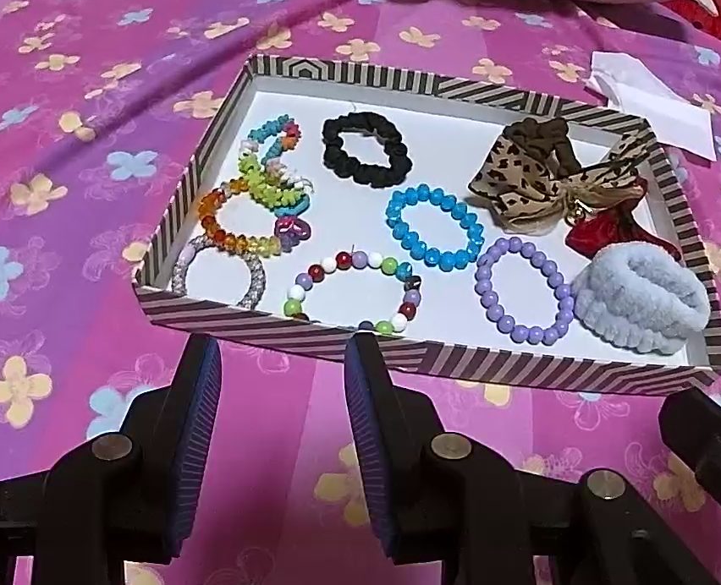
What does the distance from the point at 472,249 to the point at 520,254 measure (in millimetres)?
35

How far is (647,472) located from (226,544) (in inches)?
8.64

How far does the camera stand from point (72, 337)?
0.851ft

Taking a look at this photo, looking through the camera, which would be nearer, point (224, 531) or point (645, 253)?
point (224, 531)

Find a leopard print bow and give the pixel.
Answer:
(547, 175)

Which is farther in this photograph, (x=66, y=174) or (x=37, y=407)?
(x=66, y=174)

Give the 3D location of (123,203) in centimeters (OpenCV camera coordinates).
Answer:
(-15.8, -5.7, 31.9)

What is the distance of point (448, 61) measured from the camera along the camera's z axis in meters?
0.455

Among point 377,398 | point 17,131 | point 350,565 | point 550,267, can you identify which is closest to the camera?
point 377,398

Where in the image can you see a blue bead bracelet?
(432,227)

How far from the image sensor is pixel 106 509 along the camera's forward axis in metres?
0.066

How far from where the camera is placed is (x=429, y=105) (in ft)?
1.280

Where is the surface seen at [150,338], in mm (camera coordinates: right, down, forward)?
(-113, 27, 267)

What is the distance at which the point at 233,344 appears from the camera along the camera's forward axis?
27.2cm

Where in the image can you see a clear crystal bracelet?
(217, 269)

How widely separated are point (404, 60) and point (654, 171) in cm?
24.6

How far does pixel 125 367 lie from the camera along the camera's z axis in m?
0.255

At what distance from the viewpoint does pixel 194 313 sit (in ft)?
0.824

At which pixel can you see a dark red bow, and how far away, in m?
(609, 230), 0.326 m

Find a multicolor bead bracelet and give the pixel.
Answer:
[353,289]

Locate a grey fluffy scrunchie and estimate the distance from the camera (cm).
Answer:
(639, 298), 25.6 cm

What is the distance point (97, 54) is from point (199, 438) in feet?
1.586

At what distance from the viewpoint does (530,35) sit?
1.679ft
